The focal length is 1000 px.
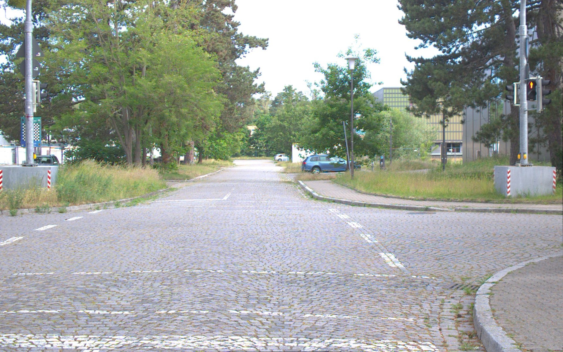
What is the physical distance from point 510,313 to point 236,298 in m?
2.81

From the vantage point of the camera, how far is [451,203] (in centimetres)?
2942

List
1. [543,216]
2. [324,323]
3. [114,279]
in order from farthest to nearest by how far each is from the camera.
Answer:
[543,216]
[114,279]
[324,323]

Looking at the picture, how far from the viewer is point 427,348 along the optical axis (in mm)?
8304

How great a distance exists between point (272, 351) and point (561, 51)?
33919mm

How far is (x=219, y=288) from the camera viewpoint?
11189 mm

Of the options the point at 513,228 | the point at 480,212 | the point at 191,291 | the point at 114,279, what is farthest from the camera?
the point at 480,212

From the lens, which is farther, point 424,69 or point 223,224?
point 424,69

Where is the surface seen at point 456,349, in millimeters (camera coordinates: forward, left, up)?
(8258, -1451, -1444)

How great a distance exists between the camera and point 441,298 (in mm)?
10995

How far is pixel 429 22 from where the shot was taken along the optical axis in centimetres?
4359

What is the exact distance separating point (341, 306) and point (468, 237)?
26.8ft

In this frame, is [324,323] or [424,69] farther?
[424,69]

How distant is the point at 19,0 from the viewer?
31070mm

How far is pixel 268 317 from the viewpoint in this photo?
9400mm

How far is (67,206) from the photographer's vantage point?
26.4 m

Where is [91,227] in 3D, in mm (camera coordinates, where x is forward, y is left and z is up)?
(20013, 3738, -1095)

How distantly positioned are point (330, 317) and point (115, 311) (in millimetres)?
2073

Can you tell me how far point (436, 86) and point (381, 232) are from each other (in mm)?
26935

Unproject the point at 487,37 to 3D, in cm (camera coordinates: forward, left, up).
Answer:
(4139, -857, 554)

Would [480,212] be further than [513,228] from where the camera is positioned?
Yes

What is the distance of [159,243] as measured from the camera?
54.3ft

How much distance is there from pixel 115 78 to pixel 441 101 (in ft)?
82.0
